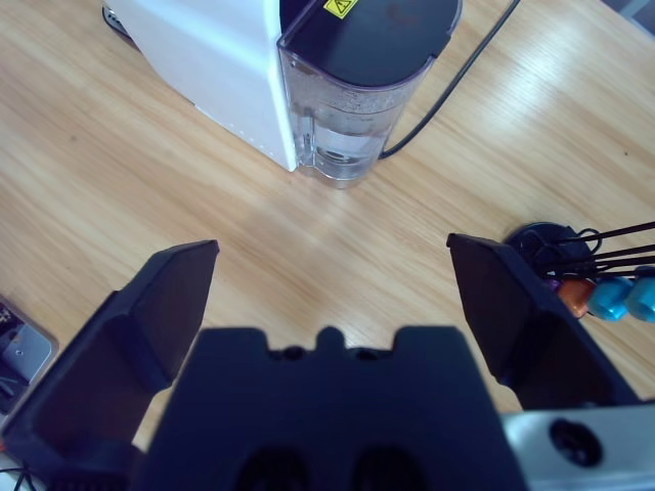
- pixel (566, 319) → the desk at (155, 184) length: 35 cm
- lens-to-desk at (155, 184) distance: 31 cm
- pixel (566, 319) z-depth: 7 cm
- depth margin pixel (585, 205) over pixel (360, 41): 18 cm
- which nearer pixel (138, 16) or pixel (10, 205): pixel (138, 16)
